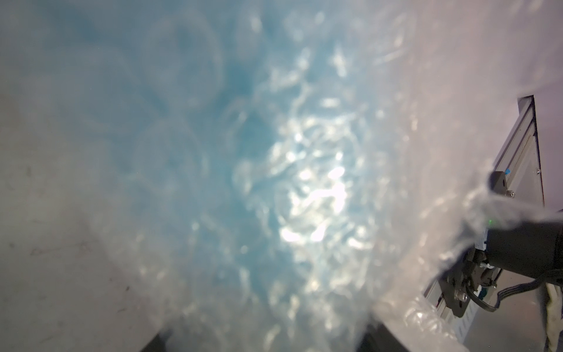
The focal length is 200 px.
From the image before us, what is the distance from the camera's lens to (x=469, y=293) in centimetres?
23.6

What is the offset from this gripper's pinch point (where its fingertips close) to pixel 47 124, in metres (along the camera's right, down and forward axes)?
(-0.085, -0.067, -0.023)

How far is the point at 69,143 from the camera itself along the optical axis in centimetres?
7.5

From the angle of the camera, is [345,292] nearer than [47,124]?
No

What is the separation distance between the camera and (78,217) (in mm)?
77

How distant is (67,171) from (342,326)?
0.12 meters

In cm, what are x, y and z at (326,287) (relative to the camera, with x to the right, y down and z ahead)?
(3.0, 6.6, 12.2)

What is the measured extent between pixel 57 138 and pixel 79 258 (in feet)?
0.14

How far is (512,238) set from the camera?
22.3cm

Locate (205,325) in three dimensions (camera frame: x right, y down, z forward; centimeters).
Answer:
(-2.8, 5.4, 7.5)

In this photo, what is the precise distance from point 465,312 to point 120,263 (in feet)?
1.23

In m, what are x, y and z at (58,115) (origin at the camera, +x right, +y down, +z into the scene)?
(-0.082, -0.020, 0.074)

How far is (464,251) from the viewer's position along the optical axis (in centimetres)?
23.8

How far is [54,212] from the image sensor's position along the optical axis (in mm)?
74

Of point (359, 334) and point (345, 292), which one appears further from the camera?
point (345, 292)

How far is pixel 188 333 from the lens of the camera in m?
0.06

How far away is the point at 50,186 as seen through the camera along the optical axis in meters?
0.07

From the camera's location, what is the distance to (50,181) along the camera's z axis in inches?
2.87

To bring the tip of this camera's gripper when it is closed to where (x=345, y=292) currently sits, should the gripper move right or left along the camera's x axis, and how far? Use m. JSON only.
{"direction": "right", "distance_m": 0.047}

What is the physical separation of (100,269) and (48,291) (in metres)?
0.02

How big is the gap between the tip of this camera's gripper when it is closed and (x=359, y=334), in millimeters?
42
